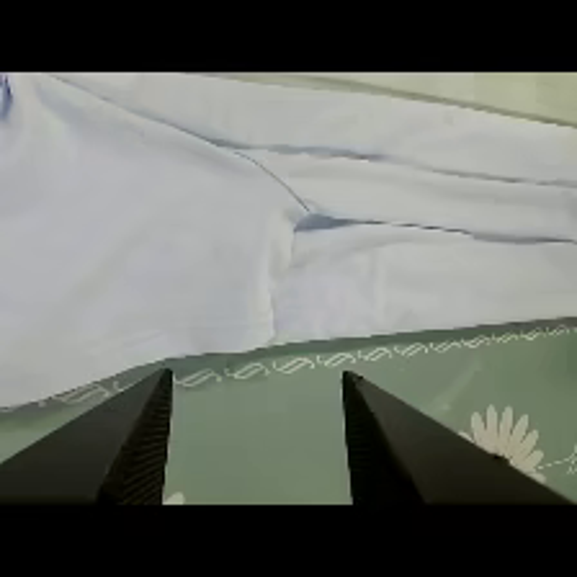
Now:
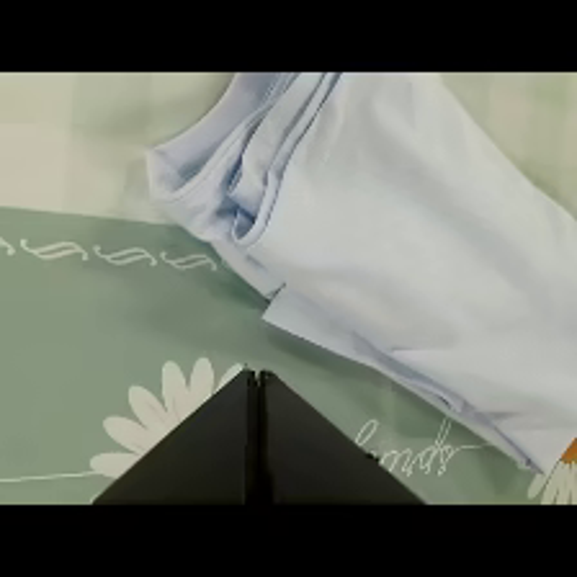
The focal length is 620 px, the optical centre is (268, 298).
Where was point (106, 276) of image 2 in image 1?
out of view
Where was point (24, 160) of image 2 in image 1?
out of view
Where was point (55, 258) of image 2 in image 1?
out of view
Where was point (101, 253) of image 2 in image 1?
out of view
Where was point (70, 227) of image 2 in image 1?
out of view
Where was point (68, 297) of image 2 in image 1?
out of view
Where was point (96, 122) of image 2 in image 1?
out of view
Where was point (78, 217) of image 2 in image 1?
out of view
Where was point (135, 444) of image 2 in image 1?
out of view
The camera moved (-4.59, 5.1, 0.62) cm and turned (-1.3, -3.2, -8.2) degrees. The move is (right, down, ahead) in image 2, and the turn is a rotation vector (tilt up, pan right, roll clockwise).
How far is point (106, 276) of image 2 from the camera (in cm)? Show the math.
Match in image 1: out of view, so can't triangulate
Estimated depth: about 31.8 cm
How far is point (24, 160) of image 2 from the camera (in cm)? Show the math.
Match in image 1: out of view, so can't triangulate
Estimated depth: about 29.8 cm
